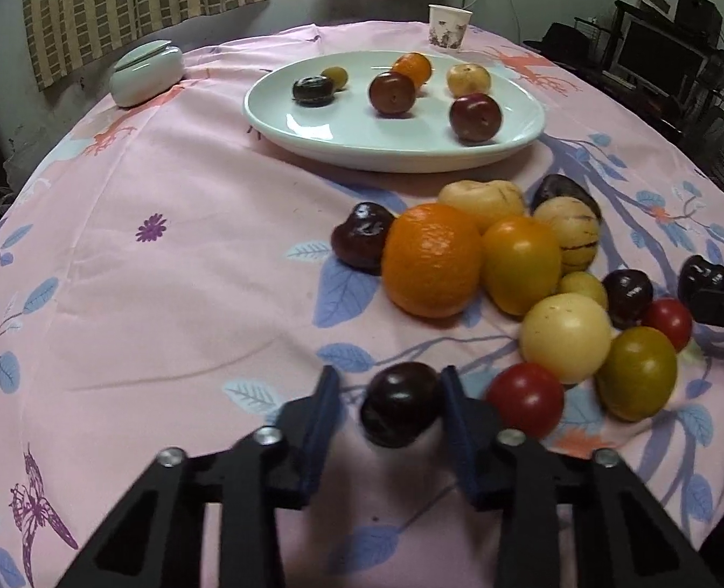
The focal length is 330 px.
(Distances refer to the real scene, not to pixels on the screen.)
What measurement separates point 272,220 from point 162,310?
0.080 meters

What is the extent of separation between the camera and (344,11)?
33.38 inches

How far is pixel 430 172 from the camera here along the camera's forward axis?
0.187m

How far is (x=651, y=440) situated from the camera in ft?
0.260

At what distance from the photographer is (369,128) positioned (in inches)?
9.36

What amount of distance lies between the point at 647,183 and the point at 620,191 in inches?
2.28

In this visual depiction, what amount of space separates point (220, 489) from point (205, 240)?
14.7 centimetres

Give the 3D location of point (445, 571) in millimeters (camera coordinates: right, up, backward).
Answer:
(24, -86, -73)

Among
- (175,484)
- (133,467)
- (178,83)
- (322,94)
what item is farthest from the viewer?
(178,83)

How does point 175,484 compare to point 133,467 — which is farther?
point 133,467

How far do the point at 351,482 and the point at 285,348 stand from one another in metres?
0.060

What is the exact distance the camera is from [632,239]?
172 millimetres

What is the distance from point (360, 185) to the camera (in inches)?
7.75

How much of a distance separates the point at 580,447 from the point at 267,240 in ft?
0.594

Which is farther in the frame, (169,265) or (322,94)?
(322,94)

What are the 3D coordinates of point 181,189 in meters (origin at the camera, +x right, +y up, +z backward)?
(-0.134, 0.076, -0.209)

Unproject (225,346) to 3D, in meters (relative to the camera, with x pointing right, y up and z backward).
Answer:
(-0.061, -0.023, -0.137)

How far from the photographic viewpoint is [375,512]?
0.310ft

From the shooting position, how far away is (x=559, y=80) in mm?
352

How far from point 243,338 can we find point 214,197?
115 millimetres

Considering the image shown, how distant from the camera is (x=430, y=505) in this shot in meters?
0.094

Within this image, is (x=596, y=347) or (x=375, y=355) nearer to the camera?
(x=596, y=347)

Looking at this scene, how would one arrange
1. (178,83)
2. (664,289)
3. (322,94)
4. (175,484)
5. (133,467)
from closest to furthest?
(175,484)
(133,467)
(664,289)
(322,94)
(178,83)
